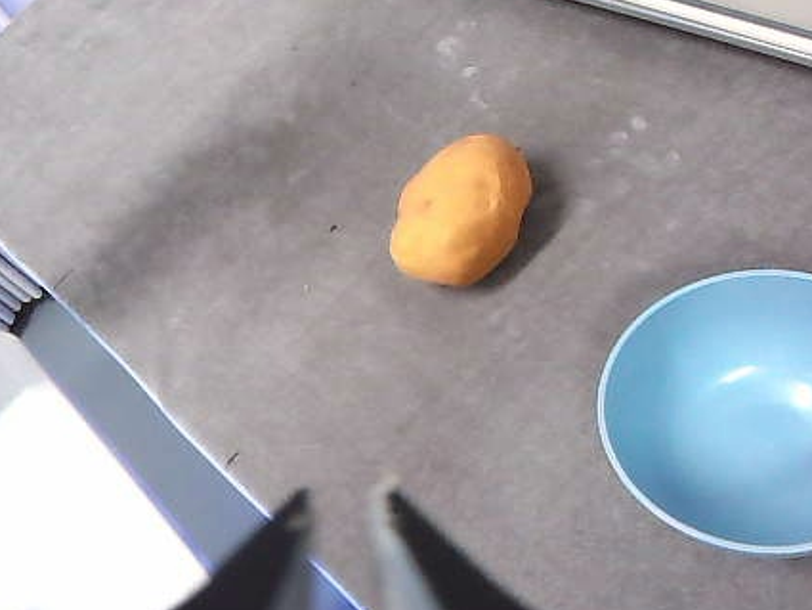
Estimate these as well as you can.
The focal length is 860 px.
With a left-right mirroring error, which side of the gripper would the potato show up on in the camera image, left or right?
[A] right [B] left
B

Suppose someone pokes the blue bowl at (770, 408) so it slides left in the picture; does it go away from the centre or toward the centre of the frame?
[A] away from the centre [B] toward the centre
B

